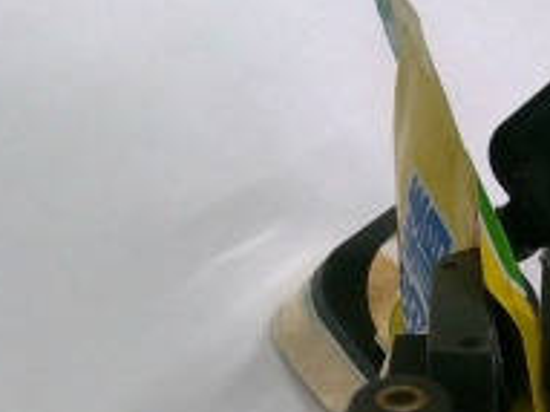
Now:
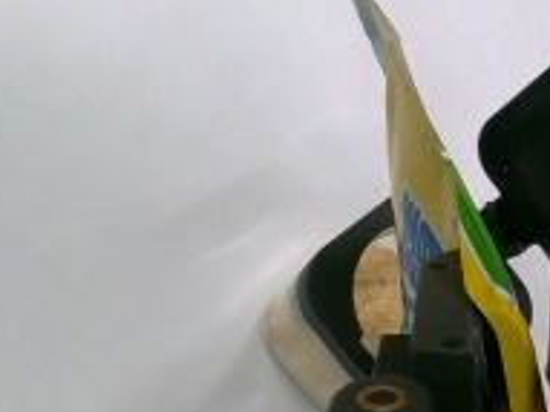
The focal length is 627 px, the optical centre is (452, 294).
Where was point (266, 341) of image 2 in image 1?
[276, 343]
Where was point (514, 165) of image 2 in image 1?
[523, 170]
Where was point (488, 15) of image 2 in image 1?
[492, 33]
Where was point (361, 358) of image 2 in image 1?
[376, 359]
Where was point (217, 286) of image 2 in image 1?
[228, 289]
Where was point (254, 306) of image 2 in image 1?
[265, 309]
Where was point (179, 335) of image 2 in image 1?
[190, 336]
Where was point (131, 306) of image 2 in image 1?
[142, 307]
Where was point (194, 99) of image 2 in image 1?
[208, 106]
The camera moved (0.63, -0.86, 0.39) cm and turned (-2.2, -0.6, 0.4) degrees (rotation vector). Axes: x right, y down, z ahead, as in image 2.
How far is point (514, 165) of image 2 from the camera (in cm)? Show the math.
Same point in image 1: (523, 170)
Lens distortion: small
Without the rotation = (523, 170) rotated by (2.2, 0.6, -0.4) degrees = (529, 144)
Disparity in y = 144 − 165 = -21 px
Pixels from centre = 144 − 294 = -150 px
Depth = (focal length × move down − pixels from centre × move ahead) / disparity = (627 × (-0.86) − (-150) × 0.39) / (-21) = (-539.22 − (-58.5)) / (-21) = -480.72 / (-21) = 22.9 cm
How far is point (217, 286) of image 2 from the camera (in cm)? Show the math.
Same point in image 1: (228, 289)
Lens distortion: small
Without the rotation = (228, 289) rotated by (2.2, 0.6, -0.4) degrees = (235, 267)
Disparity in y = 267 − 286 = -19 px
Pixels from centre = 267 − 294 = -27 px
Depth = (focal length × move down − pixels from centre × move ahead) / disparity = (627 × (-0.86) − (-27) × 0.39) / (-19) = (-539.22 − (-10.53)) / (-19) = -528.69 / (-19) = 27.8 cm
